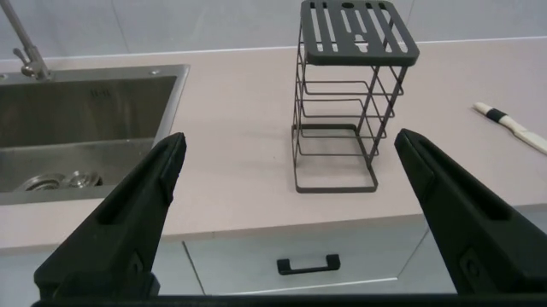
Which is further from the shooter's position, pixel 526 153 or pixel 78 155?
pixel 78 155

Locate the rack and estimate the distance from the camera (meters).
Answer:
[355,29], 0.296 meters

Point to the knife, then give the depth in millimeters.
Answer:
(513, 127), 490 millimeters

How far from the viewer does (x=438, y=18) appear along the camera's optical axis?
0.774m

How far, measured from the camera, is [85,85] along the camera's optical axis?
0.648 metres

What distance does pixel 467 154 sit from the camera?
447 millimetres

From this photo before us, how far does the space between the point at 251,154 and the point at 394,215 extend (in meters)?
0.228

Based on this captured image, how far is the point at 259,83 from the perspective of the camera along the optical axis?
2.056ft

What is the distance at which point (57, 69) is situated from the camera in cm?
69.9

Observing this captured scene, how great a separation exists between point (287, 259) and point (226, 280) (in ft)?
0.366

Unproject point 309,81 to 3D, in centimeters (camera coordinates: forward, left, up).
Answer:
(57.9, -7.9, 15.8)

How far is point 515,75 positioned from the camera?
25.97 inches

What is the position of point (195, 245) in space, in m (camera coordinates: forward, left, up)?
(0.362, 0.100, -0.114)

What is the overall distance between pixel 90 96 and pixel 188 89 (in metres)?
0.258

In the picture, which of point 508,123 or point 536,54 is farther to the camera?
point 536,54

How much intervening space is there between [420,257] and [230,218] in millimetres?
322

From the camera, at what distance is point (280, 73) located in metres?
0.661

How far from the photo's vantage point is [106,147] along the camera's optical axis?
705 millimetres

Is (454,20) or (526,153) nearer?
(526,153)
